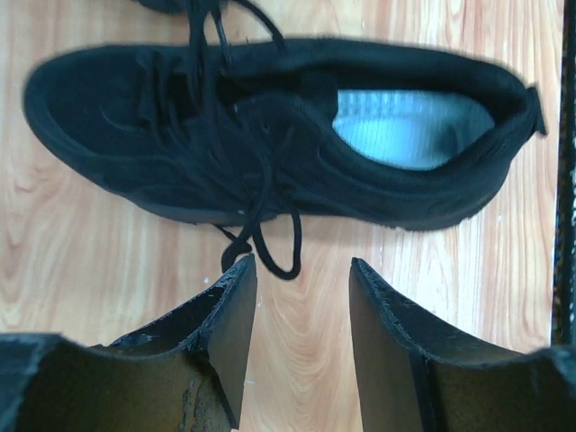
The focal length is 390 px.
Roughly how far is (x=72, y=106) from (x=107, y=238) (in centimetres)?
9.8

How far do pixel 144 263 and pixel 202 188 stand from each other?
9.4 cm

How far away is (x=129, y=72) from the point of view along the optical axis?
203 mm

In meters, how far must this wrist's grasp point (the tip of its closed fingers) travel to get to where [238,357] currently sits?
0.053

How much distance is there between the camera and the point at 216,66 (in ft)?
0.579

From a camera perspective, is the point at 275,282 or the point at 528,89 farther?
the point at 275,282

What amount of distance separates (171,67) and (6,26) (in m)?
0.184

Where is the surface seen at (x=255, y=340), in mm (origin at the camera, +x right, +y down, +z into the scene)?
(-22, 86, 267)

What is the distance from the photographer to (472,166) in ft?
0.516

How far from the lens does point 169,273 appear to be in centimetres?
27.2

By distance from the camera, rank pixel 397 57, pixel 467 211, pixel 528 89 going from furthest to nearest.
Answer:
pixel 467 211 → pixel 397 57 → pixel 528 89

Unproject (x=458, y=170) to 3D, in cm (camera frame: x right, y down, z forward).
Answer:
(7.2, -1.9, 16.2)

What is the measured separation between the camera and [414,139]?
21.4 cm

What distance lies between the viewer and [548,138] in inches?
10.15

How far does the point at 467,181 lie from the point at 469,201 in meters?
0.029

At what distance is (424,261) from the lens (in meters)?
0.261

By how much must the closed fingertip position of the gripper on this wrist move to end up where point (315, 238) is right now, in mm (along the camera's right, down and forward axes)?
(13, -4, 117)

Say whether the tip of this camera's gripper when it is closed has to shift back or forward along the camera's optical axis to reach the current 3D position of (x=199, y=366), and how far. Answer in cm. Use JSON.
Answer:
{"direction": "back", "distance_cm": 8.3}

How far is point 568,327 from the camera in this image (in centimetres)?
25.3

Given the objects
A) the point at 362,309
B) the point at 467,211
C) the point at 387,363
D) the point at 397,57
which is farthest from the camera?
the point at 467,211

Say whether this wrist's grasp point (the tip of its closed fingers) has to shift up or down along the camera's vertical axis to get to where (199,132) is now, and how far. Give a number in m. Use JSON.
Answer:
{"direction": "up", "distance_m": 0.059}

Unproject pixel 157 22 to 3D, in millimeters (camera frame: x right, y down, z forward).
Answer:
(-92, -136, 279)

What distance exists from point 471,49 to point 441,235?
13.0 centimetres

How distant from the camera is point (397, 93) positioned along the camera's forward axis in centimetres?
21.4

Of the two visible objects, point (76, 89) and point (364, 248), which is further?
point (364, 248)

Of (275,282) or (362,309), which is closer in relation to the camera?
(362,309)

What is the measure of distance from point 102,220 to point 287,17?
7.57 inches
